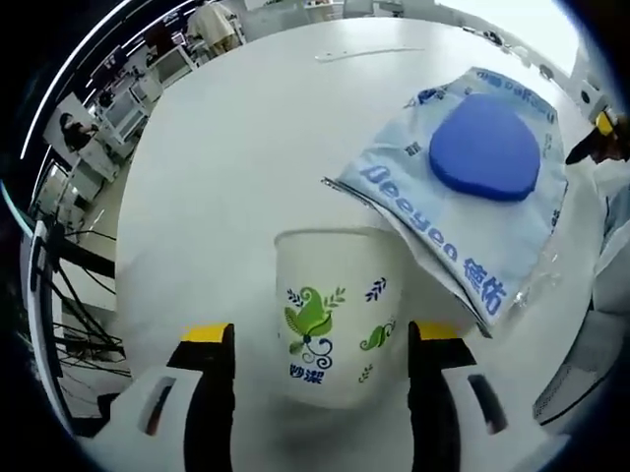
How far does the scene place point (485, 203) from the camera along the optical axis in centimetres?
8.2

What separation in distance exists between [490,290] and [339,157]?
0.165 meters

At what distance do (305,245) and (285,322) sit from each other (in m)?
0.035

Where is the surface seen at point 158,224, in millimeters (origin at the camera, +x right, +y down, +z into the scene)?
(-198, -12, 196)

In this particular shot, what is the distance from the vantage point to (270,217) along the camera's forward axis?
17.2 centimetres

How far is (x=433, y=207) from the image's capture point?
8.7 centimetres

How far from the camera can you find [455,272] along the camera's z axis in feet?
0.227

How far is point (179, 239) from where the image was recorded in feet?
0.593

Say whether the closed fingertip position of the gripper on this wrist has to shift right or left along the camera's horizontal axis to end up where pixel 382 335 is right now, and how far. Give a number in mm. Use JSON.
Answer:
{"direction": "right", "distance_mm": 28}

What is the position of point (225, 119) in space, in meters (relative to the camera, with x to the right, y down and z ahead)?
(-0.145, -0.174, 0.256)

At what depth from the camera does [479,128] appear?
0.308ft

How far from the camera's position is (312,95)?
242mm

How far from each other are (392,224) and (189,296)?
0.177 metres

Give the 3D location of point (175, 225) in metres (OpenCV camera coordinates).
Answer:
(-0.162, -0.009, 0.189)

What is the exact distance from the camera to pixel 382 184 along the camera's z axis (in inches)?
3.39

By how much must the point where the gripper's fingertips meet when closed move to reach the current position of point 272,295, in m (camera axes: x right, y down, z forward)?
(-0.034, -0.005, 0.022)

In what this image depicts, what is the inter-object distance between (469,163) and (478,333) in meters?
0.120

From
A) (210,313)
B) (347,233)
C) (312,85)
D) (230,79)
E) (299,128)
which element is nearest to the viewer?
(347,233)

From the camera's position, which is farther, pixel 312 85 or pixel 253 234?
pixel 312 85

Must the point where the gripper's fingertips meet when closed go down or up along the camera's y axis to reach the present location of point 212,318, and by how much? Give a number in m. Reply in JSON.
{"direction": "down", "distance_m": 0.019}

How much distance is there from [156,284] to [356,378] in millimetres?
214

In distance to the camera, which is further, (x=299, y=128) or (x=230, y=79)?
(x=230, y=79)

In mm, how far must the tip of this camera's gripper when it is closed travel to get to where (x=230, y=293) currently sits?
75

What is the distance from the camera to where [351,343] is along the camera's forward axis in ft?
0.240

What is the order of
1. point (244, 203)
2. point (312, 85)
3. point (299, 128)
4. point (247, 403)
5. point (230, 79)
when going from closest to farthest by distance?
point (247, 403) → point (244, 203) → point (299, 128) → point (312, 85) → point (230, 79)

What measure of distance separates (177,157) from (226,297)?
23.7 cm

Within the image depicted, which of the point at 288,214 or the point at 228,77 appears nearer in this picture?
the point at 288,214
